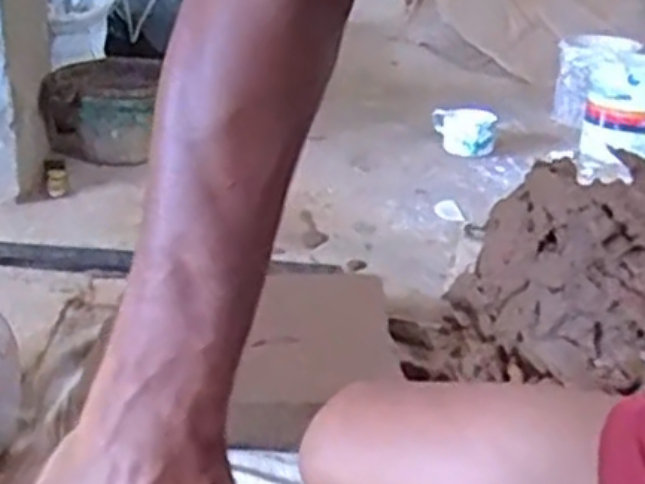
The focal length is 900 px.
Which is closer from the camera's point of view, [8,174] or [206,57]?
[206,57]

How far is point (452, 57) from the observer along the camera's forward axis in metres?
2.323

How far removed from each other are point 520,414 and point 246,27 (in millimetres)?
356

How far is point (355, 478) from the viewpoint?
2.223 ft

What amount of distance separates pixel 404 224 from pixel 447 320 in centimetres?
30.7

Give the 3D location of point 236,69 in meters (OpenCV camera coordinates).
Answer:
(-0.036, -0.073, 0.372)

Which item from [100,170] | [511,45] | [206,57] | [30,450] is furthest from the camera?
[511,45]

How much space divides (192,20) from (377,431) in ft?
1.229

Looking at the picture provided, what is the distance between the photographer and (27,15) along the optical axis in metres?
1.576

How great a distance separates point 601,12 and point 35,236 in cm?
153.3

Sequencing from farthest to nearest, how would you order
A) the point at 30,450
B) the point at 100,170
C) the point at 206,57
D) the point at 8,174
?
1. the point at 100,170
2. the point at 8,174
3. the point at 30,450
4. the point at 206,57

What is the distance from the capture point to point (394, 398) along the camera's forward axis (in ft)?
2.234

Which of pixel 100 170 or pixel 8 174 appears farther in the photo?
pixel 100 170

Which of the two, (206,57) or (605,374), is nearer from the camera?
(206,57)

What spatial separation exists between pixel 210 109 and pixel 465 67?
2.023 meters

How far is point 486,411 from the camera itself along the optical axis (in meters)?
0.629

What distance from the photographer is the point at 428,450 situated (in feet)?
2.066

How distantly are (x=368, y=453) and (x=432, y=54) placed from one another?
177.5 cm

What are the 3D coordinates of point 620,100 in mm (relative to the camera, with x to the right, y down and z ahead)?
(564, -273, 1761)

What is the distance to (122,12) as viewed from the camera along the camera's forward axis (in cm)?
191.4

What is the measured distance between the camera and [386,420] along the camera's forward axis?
2.180ft

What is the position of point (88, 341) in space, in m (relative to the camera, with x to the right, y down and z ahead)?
(-0.288, 0.122, 1.100)

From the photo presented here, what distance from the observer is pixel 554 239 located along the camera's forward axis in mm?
1087
